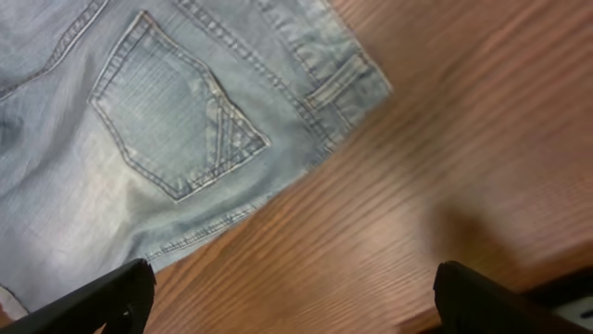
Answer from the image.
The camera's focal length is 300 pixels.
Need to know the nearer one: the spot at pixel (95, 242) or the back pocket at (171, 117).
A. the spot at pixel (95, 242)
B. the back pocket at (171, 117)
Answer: B. the back pocket at (171, 117)
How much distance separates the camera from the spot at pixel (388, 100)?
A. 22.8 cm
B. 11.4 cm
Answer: A. 22.8 cm
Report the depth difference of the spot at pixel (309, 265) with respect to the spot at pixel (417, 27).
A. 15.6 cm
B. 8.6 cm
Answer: B. 8.6 cm
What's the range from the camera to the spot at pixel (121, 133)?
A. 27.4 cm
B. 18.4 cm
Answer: A. 27.4 cm
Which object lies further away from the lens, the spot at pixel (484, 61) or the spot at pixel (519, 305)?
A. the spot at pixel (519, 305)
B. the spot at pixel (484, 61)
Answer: B. the spot at pixel (484, 61)
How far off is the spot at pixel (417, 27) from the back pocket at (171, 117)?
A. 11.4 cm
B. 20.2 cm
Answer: B. 20.2 cm
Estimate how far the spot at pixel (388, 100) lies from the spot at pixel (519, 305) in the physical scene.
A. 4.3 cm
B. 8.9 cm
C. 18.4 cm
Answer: C. 18.4 cm
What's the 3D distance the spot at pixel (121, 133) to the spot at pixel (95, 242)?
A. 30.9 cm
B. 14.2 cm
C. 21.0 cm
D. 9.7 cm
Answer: B. 14.2 cm
